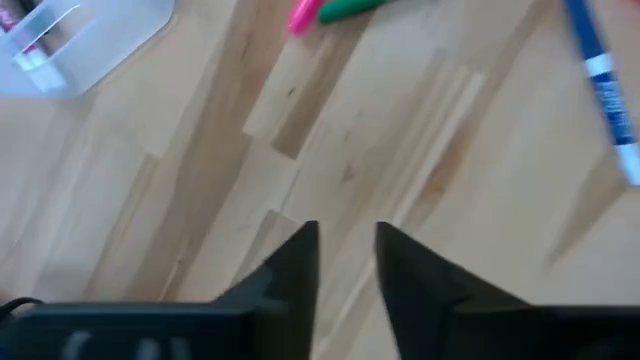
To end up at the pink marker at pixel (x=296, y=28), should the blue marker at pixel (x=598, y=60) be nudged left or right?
left
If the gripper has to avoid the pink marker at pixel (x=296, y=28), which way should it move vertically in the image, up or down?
down
